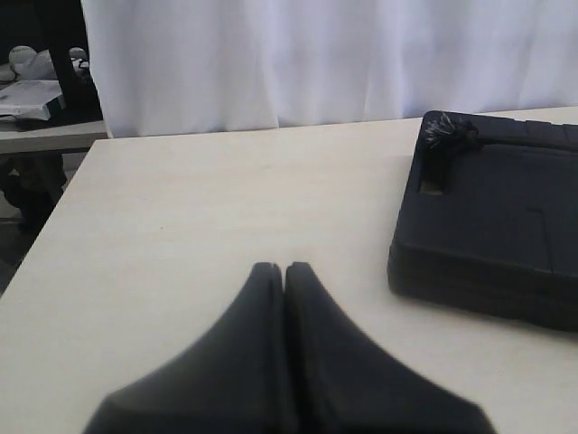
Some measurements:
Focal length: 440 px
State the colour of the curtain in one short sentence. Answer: The curtain is white.
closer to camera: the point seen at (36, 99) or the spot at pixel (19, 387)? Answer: The nearer one is the spot at pixel (19, 387).
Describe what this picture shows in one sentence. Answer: A dark two-fingered gripper reaches over a pale tabletop with a black, box-like object on the right and a white curtain behind.
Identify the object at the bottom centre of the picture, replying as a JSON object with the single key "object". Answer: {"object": "two-fingered gripper"}
